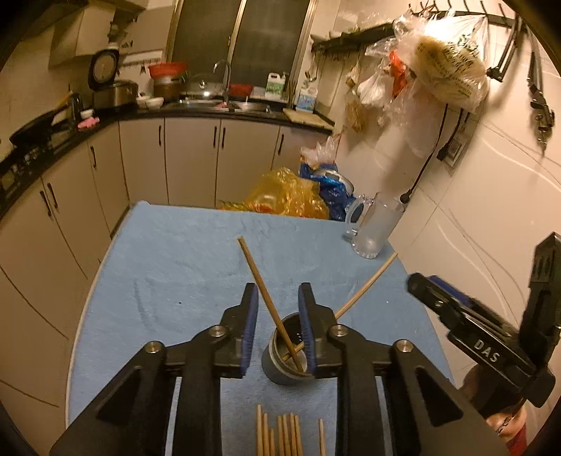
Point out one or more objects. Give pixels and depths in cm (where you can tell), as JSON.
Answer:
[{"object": "small dark metal cup", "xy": [286, 355]}, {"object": "blue cloth", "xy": [182, 266], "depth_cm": 36.9}]

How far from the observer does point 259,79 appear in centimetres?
146.1

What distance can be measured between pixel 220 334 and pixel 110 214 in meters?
1.515

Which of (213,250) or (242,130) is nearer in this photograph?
(213,250)

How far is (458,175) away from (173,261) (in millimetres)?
737

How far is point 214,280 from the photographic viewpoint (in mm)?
365

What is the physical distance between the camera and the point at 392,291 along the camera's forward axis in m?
0.431

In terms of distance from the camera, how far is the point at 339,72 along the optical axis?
107.0 centimetres

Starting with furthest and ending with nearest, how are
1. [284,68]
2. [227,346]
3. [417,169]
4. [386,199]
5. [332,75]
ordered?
1. [284,68]
2. [332,75]
3. [417,169]
4. [386,199]
5. [227,346]

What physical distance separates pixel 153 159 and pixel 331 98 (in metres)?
1.269

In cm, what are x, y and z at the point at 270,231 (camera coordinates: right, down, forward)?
(-1.9, -0.4, 49.4)

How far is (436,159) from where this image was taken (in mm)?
505

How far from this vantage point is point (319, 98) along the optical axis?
4.537 feet

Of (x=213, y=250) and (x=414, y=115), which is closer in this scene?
(x=213, y=250)

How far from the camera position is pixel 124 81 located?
89.4 cm

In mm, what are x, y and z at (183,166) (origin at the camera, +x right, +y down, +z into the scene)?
(-631, -444, 1294)

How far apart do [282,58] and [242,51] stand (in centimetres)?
33.8

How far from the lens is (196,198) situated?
1476 mm
